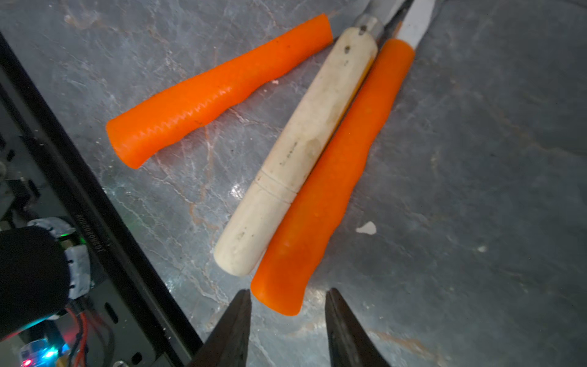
Would a right-to-left scan of this photo reach the wooden handle @ 304,136 before the orange handle @ 153,125? -> yes
Which direction in the picture, left or right, would the orange handle @ 153,125 travel if it were pushed directly toward the gripper? -> right
